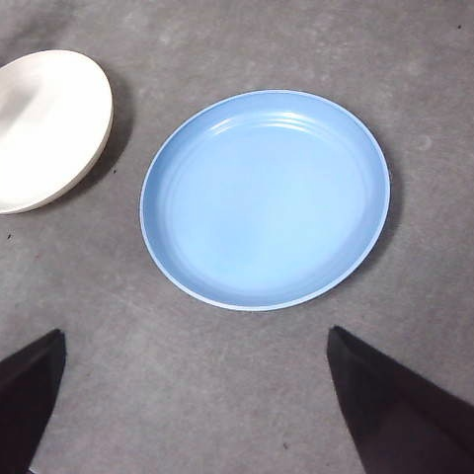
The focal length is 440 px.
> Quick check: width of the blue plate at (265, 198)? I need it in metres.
0.199 metres
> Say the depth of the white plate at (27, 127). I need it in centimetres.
48.9 centimetres
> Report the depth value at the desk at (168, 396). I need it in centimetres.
33.8 centimetres
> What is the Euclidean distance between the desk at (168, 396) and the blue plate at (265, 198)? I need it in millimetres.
177 millimetres
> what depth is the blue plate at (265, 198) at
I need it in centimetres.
37.9 centimetres
